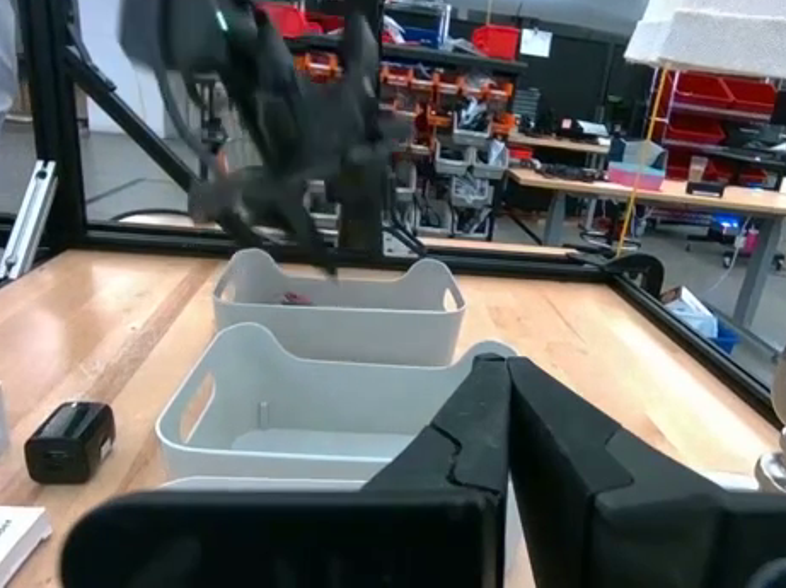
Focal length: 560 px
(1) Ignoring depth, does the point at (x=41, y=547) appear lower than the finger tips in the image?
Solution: yes
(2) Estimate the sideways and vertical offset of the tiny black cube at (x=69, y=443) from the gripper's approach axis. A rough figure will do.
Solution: 22 cm left; 13 cm down
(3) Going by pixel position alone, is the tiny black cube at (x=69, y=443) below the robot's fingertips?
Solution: yes
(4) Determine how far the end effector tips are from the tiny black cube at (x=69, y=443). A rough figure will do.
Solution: 30 cm
